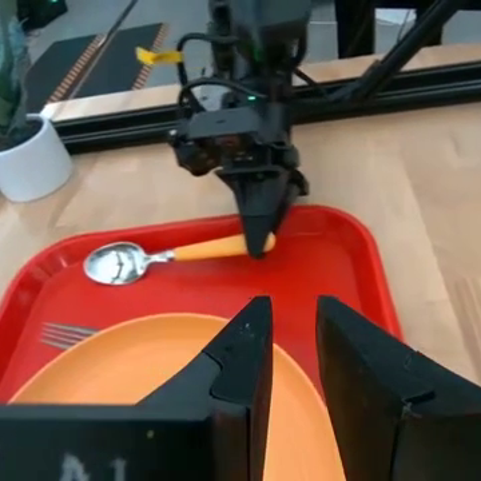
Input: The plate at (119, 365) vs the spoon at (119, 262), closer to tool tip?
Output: the plate
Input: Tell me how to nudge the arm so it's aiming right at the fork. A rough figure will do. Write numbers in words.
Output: left by nineteen centimetres, then down by sixteen centimetres
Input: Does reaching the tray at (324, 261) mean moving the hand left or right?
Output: right
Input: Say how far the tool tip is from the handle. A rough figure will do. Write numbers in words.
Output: thirty-one centimetres
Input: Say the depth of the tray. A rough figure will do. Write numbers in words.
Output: forty centimetres
